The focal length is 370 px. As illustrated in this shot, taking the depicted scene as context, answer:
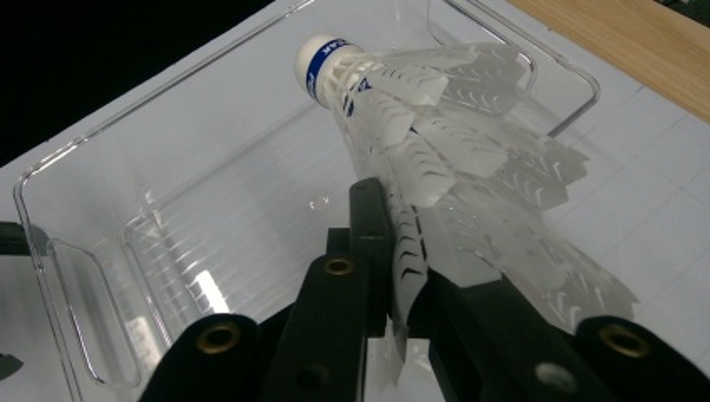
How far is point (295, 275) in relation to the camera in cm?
22.7

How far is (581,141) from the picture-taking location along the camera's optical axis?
0.781ft

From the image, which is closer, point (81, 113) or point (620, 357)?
point (620, 357)

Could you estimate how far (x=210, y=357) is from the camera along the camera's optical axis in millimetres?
54

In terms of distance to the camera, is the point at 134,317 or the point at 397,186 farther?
the point at 134,317

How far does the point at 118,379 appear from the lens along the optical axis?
21.8cm

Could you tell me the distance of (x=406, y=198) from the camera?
0.09 m

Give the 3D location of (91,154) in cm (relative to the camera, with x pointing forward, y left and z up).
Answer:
(29.4, 21.4, 3.7)

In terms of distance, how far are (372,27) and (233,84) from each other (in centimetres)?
12.7

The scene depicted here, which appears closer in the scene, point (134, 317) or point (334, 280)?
point (334, 280)

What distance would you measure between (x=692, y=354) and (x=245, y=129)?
303mm

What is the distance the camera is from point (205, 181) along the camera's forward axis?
0.873ft

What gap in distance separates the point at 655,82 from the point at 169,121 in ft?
1.23

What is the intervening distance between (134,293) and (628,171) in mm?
326

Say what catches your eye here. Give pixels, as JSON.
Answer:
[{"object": "shuttlecock", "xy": [436, 143]}]

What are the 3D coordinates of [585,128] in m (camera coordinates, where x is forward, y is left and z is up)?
(0.242, -0.154, 0.049)

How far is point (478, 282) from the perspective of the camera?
0.225 ft

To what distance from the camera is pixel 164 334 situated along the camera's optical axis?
0.22 meters
